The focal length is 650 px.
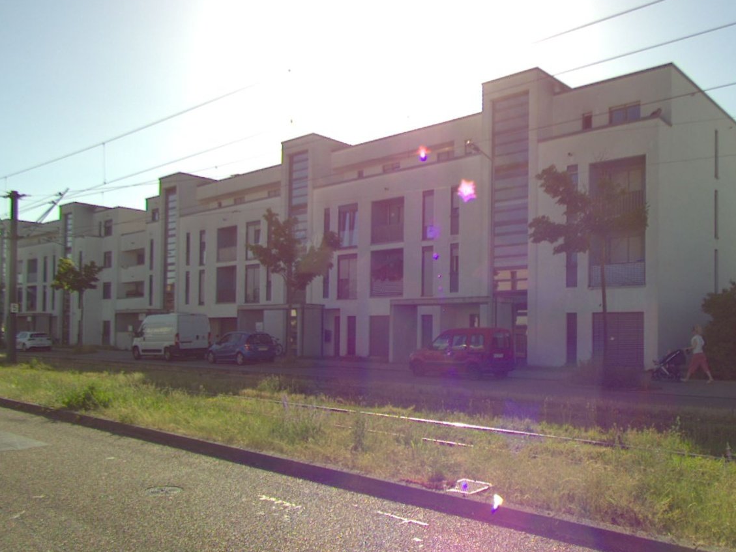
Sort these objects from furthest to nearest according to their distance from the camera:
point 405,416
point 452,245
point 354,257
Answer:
point 354,257, point 452,245, point 405,416

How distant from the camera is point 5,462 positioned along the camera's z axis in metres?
7.50

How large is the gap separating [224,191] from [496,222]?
82.0ft

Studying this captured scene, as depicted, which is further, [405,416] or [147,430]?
[405,416]

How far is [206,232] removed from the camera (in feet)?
158

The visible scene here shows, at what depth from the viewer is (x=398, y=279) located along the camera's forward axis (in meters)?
34.5

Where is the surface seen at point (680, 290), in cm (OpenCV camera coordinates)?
(1308, 57, 2604)

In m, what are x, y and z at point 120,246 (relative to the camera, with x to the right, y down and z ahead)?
(-22.13, -2.55, 61.88)

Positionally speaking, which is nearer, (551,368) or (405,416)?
(405,416)

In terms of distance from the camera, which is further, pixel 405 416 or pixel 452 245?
pixel 452 245

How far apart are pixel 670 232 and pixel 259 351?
18925mm

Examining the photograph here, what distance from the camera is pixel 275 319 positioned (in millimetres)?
41883

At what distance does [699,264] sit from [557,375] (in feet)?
33.4

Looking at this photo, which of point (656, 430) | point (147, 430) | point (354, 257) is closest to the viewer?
point (147, 430)

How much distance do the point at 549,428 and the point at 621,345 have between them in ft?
56.6

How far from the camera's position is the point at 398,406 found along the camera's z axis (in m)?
13.2

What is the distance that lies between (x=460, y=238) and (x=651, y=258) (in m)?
9.68

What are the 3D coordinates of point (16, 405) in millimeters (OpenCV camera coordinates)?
(-6290, 2305, 12401)

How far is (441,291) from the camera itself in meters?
32.3

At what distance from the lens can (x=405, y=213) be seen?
3439cm

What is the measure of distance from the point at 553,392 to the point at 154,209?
154 ft

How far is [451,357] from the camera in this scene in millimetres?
21983

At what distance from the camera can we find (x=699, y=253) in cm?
2795
